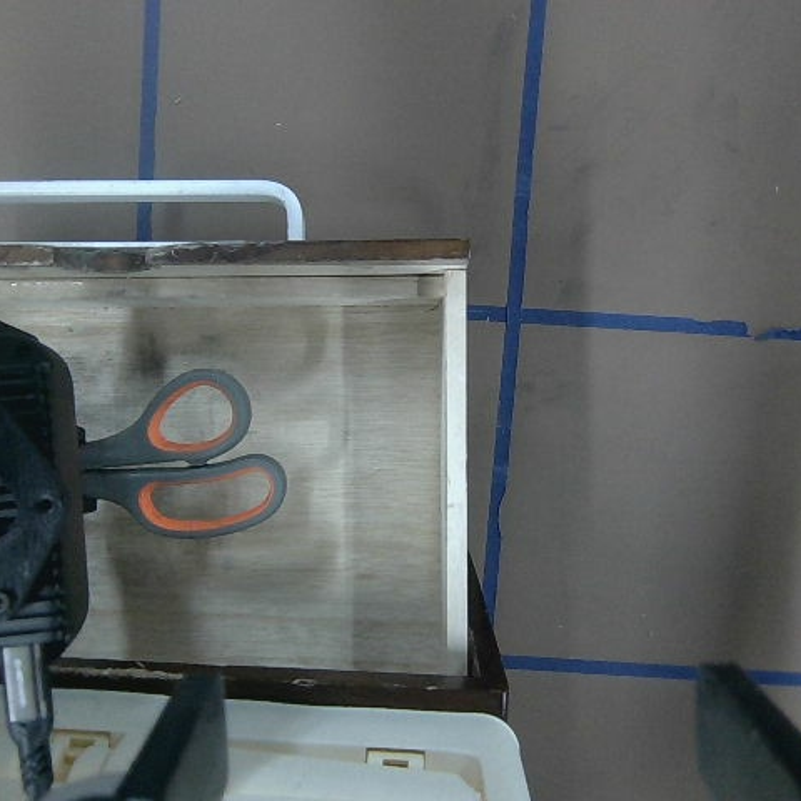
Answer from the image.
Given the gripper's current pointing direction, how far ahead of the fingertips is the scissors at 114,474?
18.9 centimetres
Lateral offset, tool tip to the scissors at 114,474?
13.9 centimetres to the left
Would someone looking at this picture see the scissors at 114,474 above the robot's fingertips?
yes
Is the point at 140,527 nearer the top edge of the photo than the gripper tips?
yes
